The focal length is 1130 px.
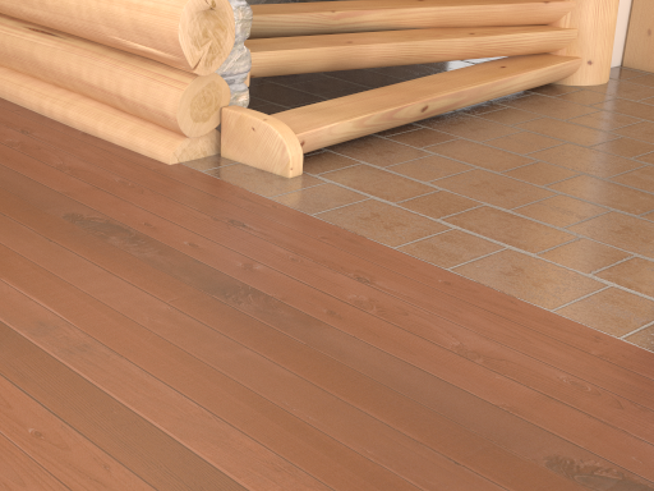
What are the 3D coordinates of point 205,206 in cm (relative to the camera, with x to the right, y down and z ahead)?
(-58, -19, 538)

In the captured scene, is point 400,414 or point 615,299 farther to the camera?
point 615,299

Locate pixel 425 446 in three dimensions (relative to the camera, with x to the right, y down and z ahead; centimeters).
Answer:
(30, 61, 348)

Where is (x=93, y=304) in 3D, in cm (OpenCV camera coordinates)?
(-89, 23, 428)

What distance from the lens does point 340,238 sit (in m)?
5.09

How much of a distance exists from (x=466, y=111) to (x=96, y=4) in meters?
2.46

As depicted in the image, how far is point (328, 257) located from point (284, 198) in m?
0.77

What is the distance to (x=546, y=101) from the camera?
25.0ft

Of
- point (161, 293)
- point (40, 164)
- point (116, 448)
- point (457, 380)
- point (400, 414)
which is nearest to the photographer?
point (116, 448)

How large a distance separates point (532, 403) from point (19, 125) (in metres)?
3.85

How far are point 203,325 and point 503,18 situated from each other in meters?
4.32

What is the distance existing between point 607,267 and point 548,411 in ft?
4.46

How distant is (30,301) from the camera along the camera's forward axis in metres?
4.27

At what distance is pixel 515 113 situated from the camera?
7.29 m

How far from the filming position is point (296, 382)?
3.80m

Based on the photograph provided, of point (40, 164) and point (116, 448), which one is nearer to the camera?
point (116, 448)

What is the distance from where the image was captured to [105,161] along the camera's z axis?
594 centimetres

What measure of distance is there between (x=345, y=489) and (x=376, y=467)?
0.15 meters

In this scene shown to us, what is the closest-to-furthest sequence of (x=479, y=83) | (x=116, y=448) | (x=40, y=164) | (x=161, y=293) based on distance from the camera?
1. (x=116, y=448)
2. (x=161, y=293)
3. (x=40, y=164)
4. (x=479, y=83)

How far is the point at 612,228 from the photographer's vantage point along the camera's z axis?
5.40 metres

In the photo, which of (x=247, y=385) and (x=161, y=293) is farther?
(x=161, y=293)

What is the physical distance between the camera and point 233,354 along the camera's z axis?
3964 mm

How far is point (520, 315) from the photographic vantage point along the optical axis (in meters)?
4.43
